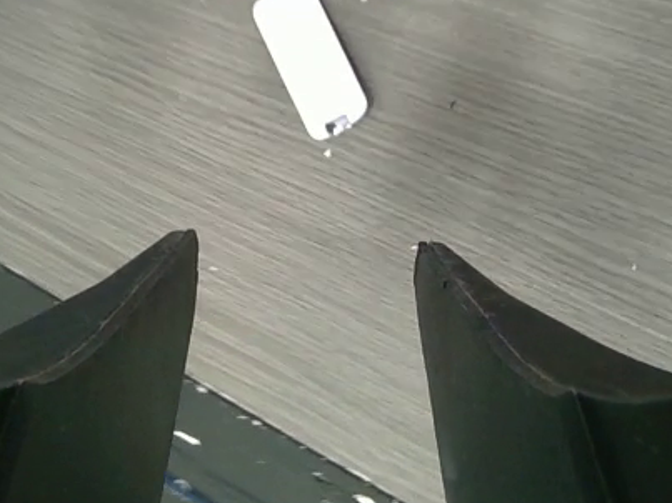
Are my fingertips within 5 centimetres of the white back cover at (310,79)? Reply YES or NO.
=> NO.
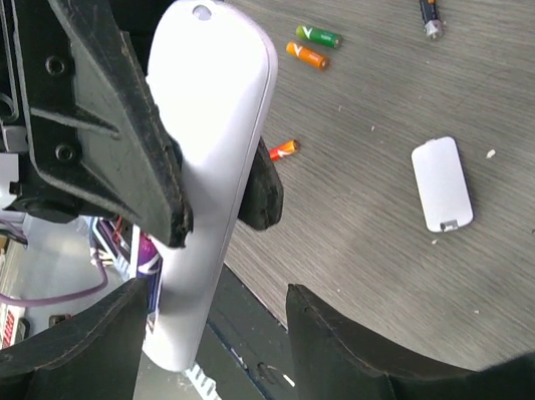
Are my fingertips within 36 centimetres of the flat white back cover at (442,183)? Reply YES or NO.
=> YES.
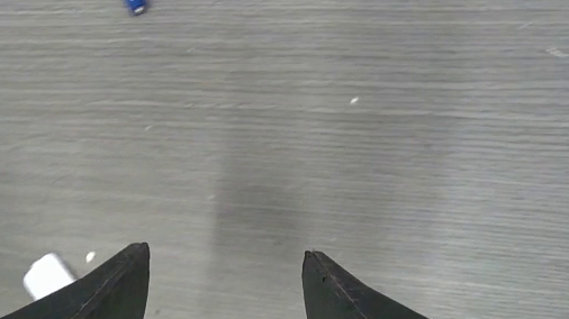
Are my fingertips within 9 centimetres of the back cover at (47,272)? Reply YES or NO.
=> NO.
